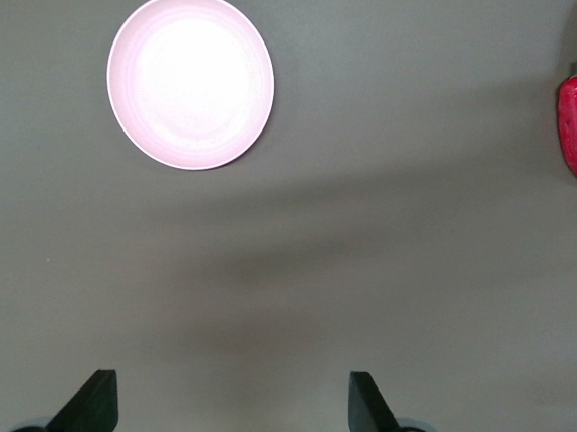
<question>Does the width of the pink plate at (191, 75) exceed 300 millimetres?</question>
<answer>no</answer>
